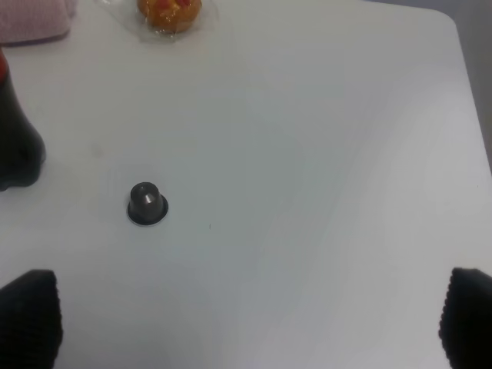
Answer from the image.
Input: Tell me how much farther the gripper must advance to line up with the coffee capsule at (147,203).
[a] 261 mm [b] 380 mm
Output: [a] 261 mm
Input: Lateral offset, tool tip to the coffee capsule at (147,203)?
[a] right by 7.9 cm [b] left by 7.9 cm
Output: [b] left by 7.9 cm
